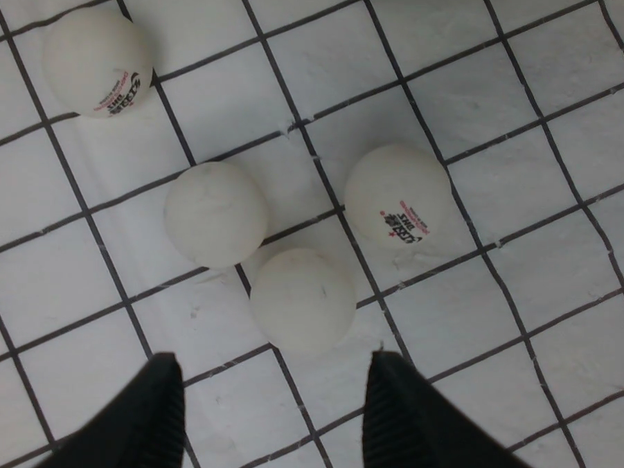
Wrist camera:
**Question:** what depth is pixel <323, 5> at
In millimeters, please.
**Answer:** 269 millimeters

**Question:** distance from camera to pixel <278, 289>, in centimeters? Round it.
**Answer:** 22 centimeters

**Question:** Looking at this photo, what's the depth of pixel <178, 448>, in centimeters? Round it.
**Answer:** 11 centimeters

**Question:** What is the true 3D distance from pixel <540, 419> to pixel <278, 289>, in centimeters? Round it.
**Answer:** 13 centimeters

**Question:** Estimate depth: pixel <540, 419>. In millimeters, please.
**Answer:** 267 millimeters

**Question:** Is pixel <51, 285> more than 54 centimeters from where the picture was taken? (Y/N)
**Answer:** N

